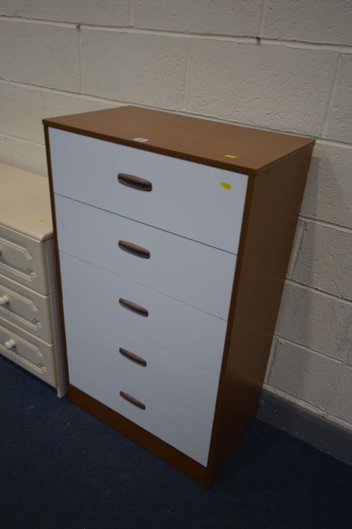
**Along its longest axis, how long is the teak wood top @ x=187, y=137? Answer in m.**
About 0.76 m, I think.

**Distance of the concrete block @ x=261, y=84 relative to the white drawer front @ x=168, y=195? Answer in m.**
About 0.50 m, straight-line.

**Actual length of the concrete block @ x=261, y=84, please. Answer in m.**
I'd guess 0.42 m.

**Roughly how long would you say the teak side panel @ x=257, y=300 is? Answer in m.**
I'd say 1.04 m.

